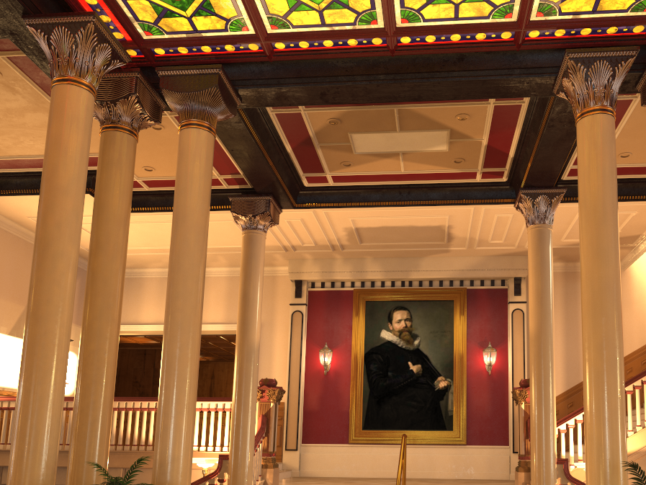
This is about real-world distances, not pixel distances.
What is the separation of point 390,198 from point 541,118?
9.79 feet

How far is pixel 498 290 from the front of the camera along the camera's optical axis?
13630mm

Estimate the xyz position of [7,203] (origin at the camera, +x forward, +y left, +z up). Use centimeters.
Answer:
(1170, 547, 61)

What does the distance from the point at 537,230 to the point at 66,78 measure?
20.3 ft

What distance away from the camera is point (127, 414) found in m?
16.8

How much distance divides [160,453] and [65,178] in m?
2.55

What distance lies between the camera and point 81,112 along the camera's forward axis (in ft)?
19.6

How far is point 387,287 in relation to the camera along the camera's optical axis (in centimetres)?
1406

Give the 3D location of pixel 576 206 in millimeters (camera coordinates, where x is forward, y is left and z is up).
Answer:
(10662, -4346, 631)

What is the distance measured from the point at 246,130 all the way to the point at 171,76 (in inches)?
51.9

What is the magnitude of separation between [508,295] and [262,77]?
28.2 feet

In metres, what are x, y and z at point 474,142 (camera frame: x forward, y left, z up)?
(8.46, -1.99, 1.31)

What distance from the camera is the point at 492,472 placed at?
488 inches

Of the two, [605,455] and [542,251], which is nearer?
[605,455]

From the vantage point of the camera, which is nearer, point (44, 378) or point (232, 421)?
point (44, 378)

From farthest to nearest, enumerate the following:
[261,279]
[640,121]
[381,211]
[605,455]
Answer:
[381,211], [261,279], [640,121], [605,455]

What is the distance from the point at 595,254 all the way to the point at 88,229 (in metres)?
10.1

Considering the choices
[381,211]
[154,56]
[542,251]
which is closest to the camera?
[154,56]

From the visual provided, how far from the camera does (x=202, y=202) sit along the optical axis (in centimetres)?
644

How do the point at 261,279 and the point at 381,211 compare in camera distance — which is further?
the point at 381,211

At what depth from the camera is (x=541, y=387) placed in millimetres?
8204

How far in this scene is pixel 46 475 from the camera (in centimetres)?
502

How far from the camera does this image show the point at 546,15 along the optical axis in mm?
6055
